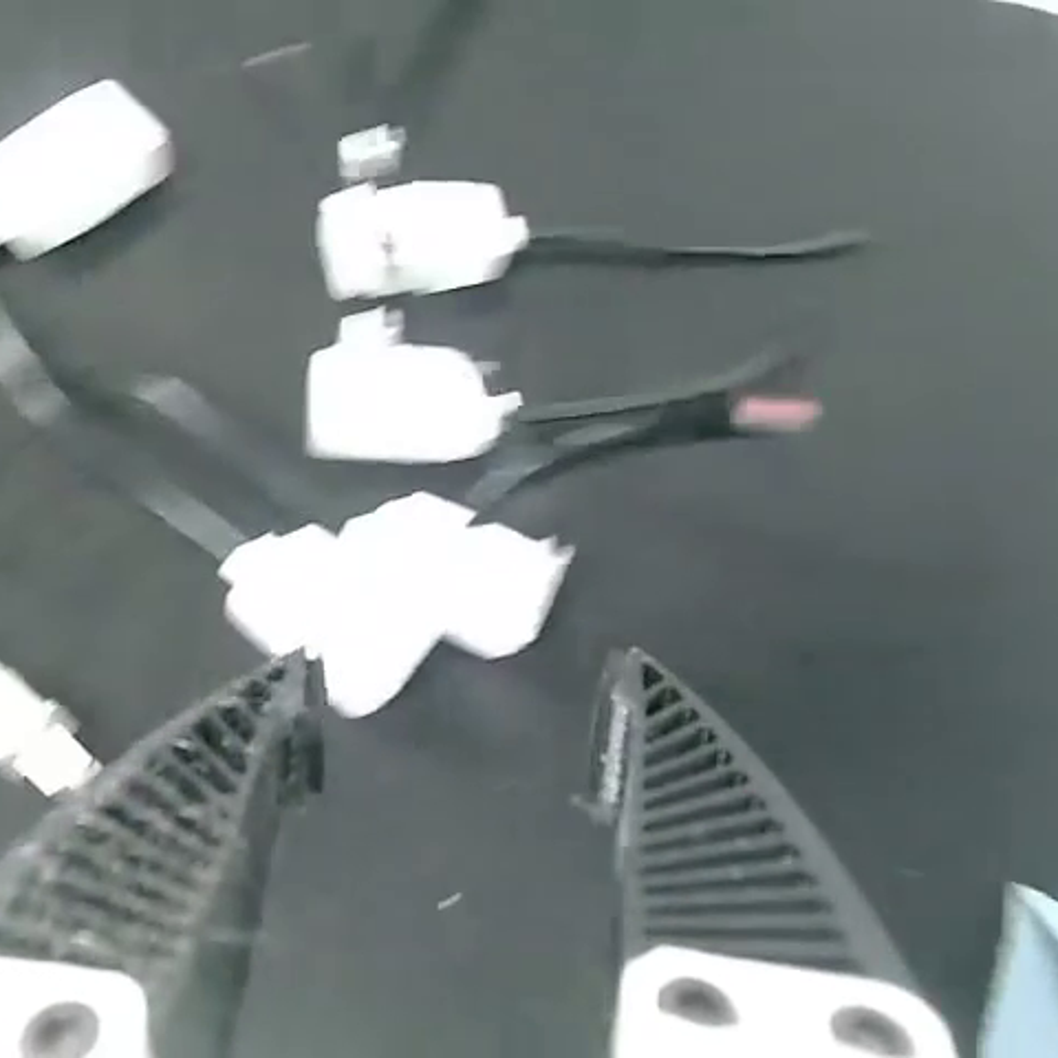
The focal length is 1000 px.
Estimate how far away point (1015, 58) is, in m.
0.379
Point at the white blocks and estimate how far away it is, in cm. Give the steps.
Position in the image: (395, 402)
Opposite edges: (305, 386), (488, 386)
Size in pixels = 488 - 305 = 183 px
Real size ≈ 5.7 cm
Depth = focal length · real size / size in pixels = 1000 · 5.7 / 183 = 31.1 cm
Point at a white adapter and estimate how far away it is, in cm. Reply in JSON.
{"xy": [60, 166], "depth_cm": 29.9}
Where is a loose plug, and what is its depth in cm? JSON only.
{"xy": [5, 710], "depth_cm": 26.6}
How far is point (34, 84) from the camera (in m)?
0.317
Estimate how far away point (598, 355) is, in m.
0.319
